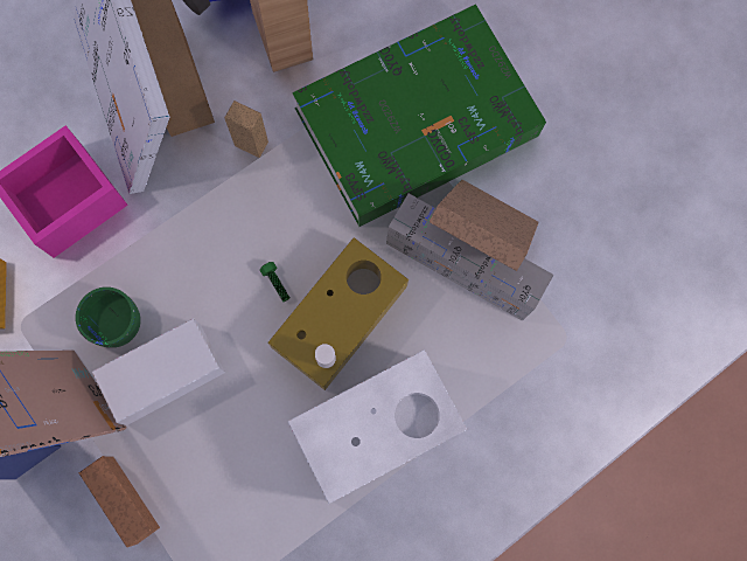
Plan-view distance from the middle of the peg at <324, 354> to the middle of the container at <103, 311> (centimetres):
18.8
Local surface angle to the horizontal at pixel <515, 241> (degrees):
56
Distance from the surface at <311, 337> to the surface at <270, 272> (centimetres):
7.4
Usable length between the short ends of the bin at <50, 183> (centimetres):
6.6
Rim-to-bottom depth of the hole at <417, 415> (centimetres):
1.6
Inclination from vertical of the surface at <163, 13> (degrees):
90
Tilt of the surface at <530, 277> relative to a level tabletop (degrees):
0
